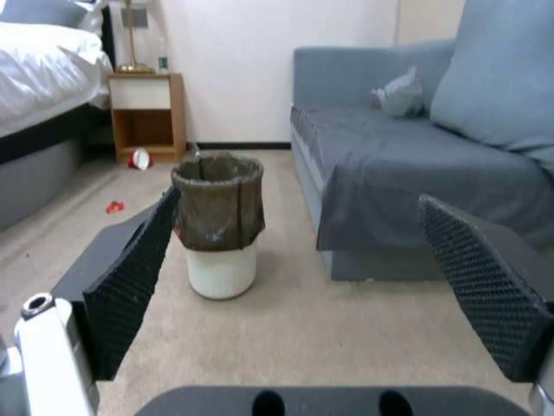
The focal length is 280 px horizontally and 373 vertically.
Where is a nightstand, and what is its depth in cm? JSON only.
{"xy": [147, 100], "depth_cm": 167.5}
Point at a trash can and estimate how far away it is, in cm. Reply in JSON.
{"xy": [220, 221], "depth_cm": 67.8}
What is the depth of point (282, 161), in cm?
186.6
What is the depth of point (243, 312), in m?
0.699
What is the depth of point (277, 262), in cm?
89.8
